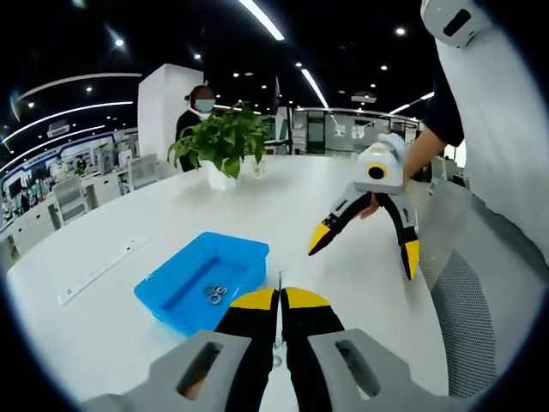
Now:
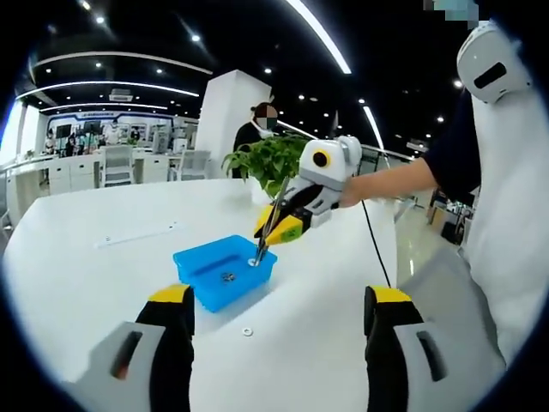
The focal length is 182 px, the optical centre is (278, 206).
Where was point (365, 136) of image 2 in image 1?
[308, 99]
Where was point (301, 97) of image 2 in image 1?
[236, 75]
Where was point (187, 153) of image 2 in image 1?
[133, 162]
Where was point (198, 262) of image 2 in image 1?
[170, 285]
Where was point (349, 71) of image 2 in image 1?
[282, 37]
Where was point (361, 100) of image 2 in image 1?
[298, 64]
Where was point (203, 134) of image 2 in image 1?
[145, 138]
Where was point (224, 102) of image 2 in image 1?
[158, 100]
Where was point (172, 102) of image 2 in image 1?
[109, 117]
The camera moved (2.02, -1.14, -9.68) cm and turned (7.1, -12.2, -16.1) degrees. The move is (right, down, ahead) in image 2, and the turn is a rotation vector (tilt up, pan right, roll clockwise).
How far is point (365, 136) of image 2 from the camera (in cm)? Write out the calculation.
Same point in image 1: (308, 99)
Lens distortion: too large to triangulate
Estimated depth ≈ 493.3 cm
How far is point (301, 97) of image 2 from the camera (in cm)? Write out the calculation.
Same point in image 1: (236, 75)
Lens distortion: too large to triangulate
Estimated depth ≈ 395.6 cm
